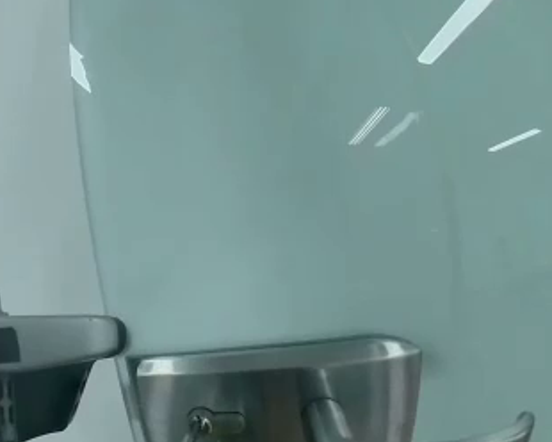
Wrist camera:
Operator: Need to know the nearer one: the keyhole at (200,426) or the spot at (189,136).
Robot: That's the keyhole at (200,426).
Operator: Can you tell how far the steel lock plate at (275,400) is from the camera (m)?
Robot: I'd say 0.124 metres.
Operator: The spot at (11,168) and the spot at (234,426): which is further from the camera?
Robot: The spot at (11,168) is more distant.
Operator: Quick sanity check: the spot at (166,173) more than 0.08 metres out from the camera?
Robot: Yes
Operator: does the camera sit more than 0.1 metres from the spot at (170,148)
Robot: Yes
Operator: distance from the keyhole at (200,426) to the spot at (170,148) (m)?
Robot: Somewhere around 0.167 metres.
Operator: How much distance separates the camera from the spot at (371,152) (m)?
Robot: Estimated at 0.168 metres.
Operator: depth of the spot at (340,311)
I need it in m.
Robot: Roughly 0.150 metres.
